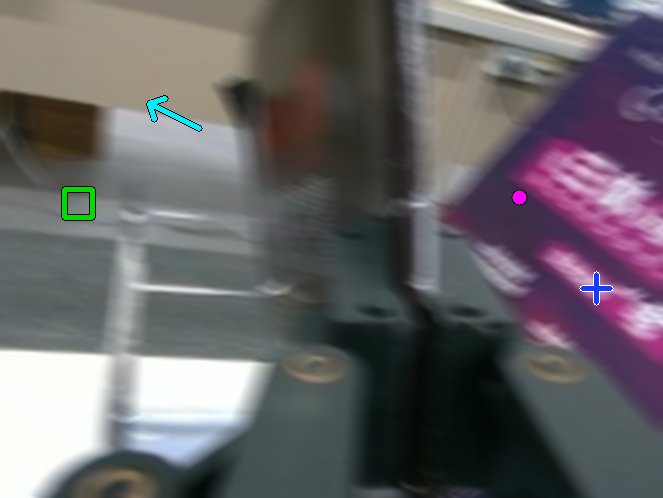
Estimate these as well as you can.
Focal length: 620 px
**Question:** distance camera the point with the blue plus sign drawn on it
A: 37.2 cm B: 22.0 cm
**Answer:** B

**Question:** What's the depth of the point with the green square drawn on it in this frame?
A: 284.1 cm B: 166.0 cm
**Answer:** B

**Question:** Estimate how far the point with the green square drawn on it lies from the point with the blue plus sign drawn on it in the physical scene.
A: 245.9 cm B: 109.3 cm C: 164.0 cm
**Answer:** C

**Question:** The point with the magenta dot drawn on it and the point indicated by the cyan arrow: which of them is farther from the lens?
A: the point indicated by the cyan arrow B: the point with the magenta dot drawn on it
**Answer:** A

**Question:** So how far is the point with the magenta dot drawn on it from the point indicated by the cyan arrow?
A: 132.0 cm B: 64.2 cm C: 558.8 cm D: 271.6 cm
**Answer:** A

